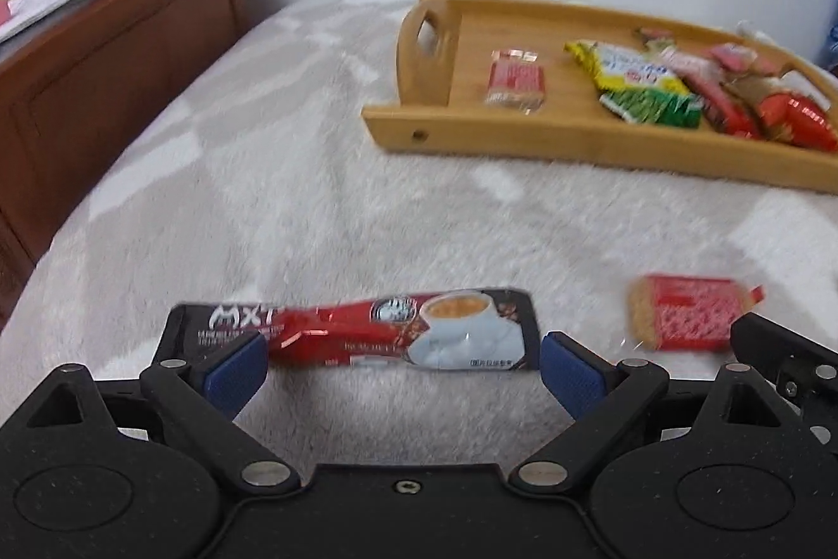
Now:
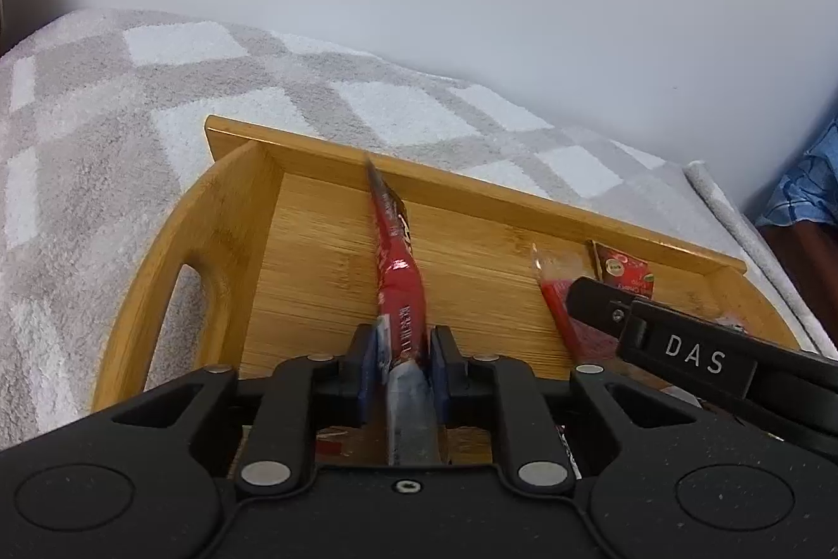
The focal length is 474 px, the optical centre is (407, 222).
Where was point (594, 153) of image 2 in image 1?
hidden
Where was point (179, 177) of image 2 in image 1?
hidden
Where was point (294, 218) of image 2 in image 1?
[470, 21]
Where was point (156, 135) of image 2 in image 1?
[388, 16]
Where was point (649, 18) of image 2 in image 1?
out of view
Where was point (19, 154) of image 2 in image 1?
[309, 32]
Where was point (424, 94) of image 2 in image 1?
hidden
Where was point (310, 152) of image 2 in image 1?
out of view
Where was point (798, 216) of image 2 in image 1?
out of view
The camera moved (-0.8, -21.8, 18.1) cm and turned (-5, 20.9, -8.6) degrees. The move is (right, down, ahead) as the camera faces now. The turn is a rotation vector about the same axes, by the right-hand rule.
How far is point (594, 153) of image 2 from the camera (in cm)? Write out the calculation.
In image 1: hidden, so can't triangulate
Depth ≈ 41.7 cm
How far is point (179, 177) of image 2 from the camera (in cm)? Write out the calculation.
In image 1: hidden, so can't triangulate
Depth ≈ 21.4 cm
